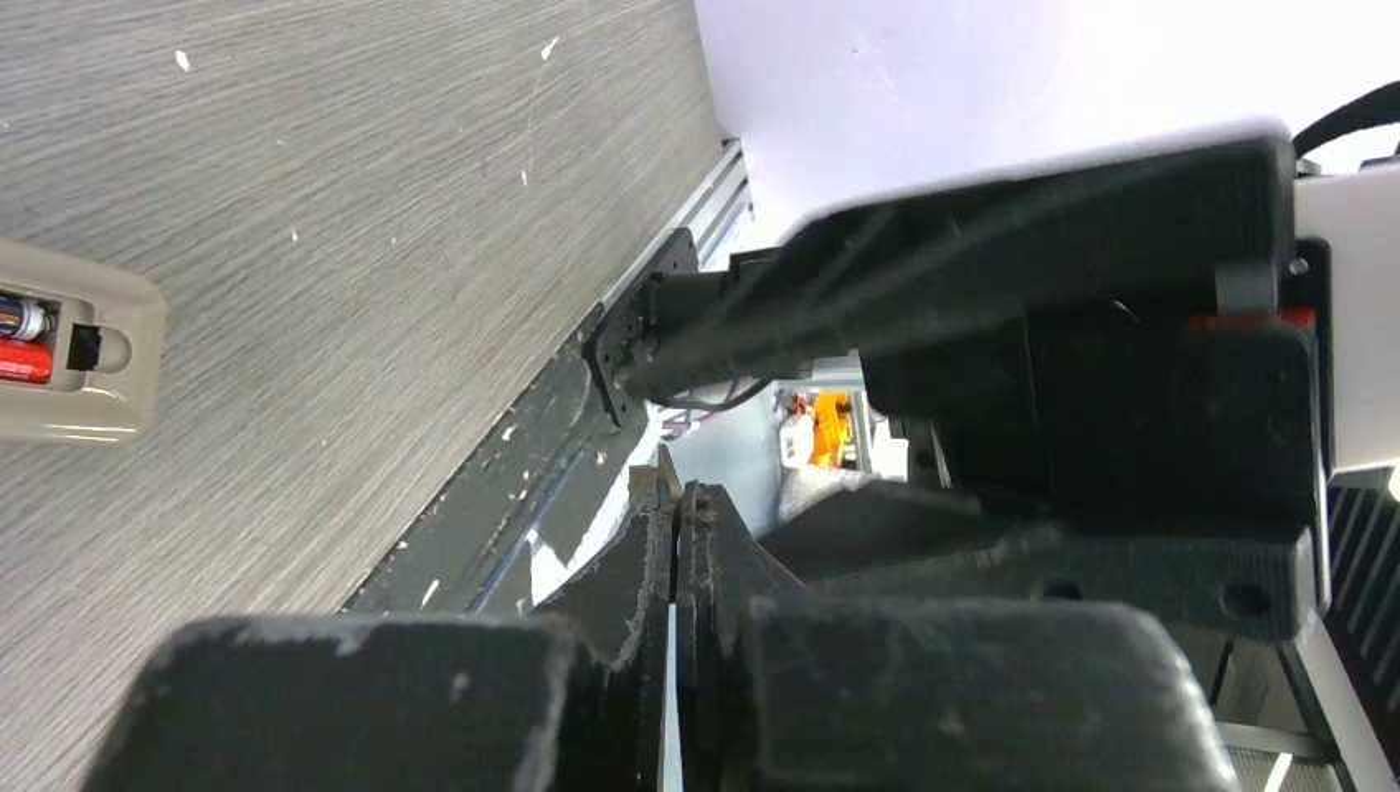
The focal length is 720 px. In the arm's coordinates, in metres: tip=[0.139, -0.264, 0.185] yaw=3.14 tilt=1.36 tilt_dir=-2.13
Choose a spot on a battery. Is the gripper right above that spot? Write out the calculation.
Battery: at (27, 358)
Where the gripper would land: (146, 482)
Gap right in the image: about -0.041 m
Gap up in the image: about 0.030 m
Image right, in the arm's axes = (cos(yaw), sin(yaw)) = (cos(3.14), sin(3.14)) = (-1.000, 0.002)
Image up, in the arm's axes = (-sin(yaw), cos(yaw)) = (-0.002, -1.000)
Move = gap right * image right + gap up * image up = -0.041 * (-1.000, 0.002) + 0.030 * (-0.002, -1.000) = (0.041, -0.030) m
Target = tip + move = (0.139, -0.264) + (0.041, -0.030) = (0.180, -0.294) m
Length of the move = sqrt(0.041^2 + (-0.030)^2) = 0.051 m
Lined up (within 0.02 m)? 0.051 >= 0.02, so no
